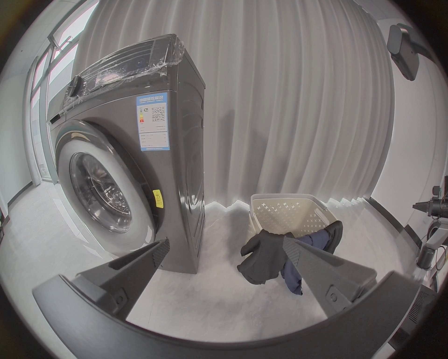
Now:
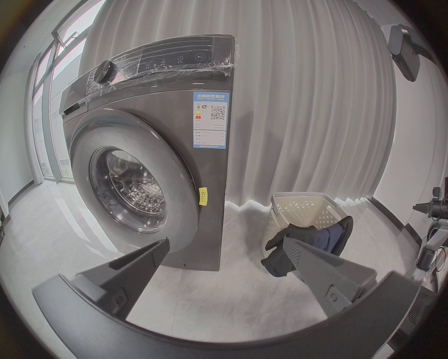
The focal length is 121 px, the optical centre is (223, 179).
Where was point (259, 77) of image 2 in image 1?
[239, 74]
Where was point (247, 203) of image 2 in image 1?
[234, 204]
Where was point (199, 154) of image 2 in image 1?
[147, 156]
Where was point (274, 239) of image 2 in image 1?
[248, 245]
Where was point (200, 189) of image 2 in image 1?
[154, 191]
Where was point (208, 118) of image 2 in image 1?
[151, 121]
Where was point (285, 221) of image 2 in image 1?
[258, 226]
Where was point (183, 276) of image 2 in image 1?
[161, 277]
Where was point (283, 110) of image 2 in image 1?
[267, 107]
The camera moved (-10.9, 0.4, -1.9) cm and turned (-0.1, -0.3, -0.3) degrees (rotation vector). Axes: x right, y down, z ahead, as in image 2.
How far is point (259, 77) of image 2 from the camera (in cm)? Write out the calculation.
Same point in image 1: (239, 74)
Lens distortion: too large to triangulate
Estimated depth ≈ 56.1 cm
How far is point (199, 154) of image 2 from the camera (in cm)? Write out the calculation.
Same point in image 1: (147, 156)
Lens distortion: too large to triangulate
Estimated depth ≈ 25.0 cm
